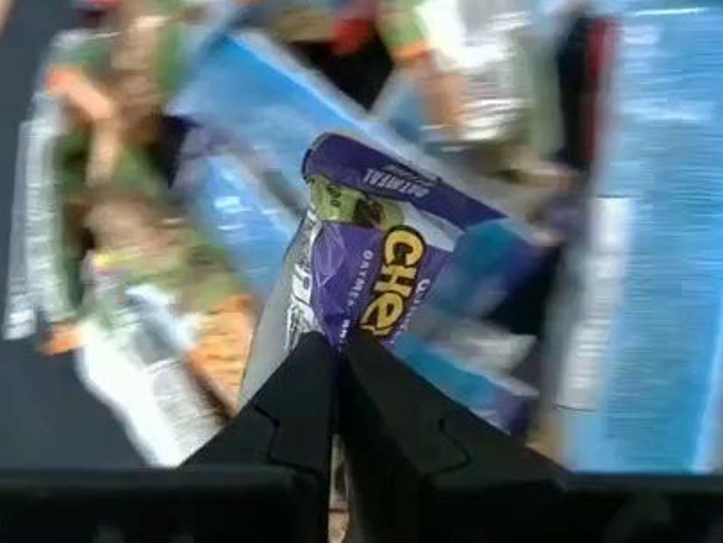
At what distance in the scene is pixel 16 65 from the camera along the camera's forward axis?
0.835 ft

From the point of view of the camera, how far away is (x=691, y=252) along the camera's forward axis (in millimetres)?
126

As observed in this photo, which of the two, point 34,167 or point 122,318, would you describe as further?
point 34,167

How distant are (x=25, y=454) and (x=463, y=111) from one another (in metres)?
0.217

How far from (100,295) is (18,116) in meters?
0.123

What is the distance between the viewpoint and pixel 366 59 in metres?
0.169

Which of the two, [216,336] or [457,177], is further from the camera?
[216,336]

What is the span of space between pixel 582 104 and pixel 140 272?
0.135 m

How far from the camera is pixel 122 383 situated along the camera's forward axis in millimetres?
183

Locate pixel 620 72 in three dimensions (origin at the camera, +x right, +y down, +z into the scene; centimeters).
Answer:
(5.5, -4.3, 13.2)

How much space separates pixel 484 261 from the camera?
135mm

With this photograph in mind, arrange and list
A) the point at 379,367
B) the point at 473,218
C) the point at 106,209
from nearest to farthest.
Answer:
the point at 379,367 → the point at 473,218 → the point at 106,209

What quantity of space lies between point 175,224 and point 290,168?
0.149 feet

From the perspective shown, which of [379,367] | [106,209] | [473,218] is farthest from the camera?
[106,209]

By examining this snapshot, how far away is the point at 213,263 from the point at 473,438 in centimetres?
12.0

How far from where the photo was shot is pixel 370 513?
3.26 inches

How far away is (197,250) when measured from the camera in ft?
0.567

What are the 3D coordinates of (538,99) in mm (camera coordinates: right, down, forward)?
(37, -37, 129)

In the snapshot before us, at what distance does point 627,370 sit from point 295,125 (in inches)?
3.92

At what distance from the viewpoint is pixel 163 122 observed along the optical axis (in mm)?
193

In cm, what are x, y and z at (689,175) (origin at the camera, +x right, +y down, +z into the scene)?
(6.6, -2.0, 12.6)

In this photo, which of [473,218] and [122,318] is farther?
[122,318]

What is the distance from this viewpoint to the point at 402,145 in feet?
0.476
